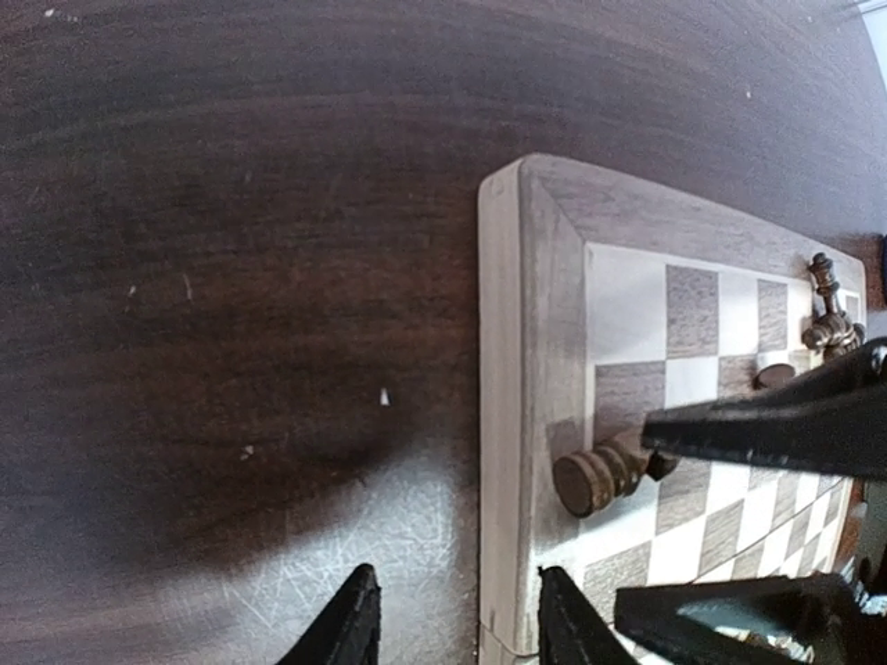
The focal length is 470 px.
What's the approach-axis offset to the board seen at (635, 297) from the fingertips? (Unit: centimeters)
6.0 cm ahead.
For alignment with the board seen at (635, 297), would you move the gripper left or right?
I'd say right.
